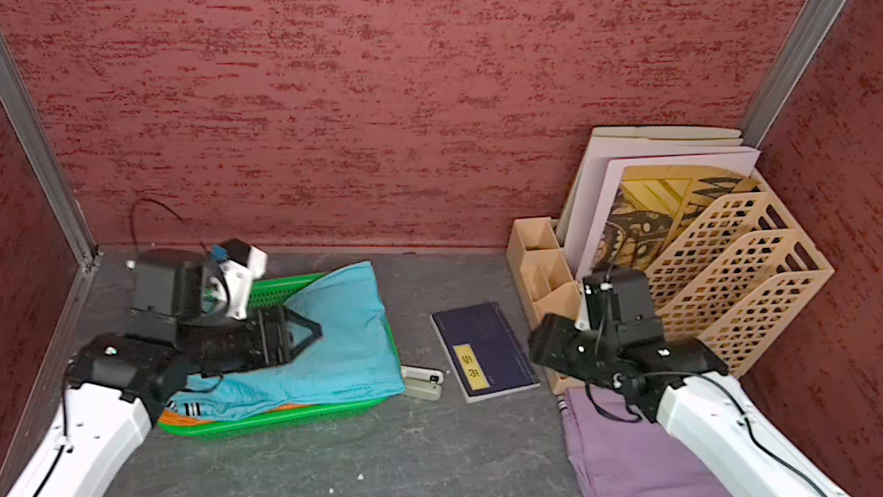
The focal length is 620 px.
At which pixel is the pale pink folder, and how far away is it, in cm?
(613, 151), 99.4 cm
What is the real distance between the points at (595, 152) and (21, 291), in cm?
96.2
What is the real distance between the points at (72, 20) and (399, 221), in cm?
63.7
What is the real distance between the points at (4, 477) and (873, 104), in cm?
135.4
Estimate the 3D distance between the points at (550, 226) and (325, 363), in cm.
52.8
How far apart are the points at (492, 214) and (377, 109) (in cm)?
32.5
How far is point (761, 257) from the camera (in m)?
0.936
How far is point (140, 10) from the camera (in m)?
0.895
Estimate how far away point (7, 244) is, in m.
1.003
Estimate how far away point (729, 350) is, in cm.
97.0
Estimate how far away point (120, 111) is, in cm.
103.2
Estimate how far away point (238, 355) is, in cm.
65.5
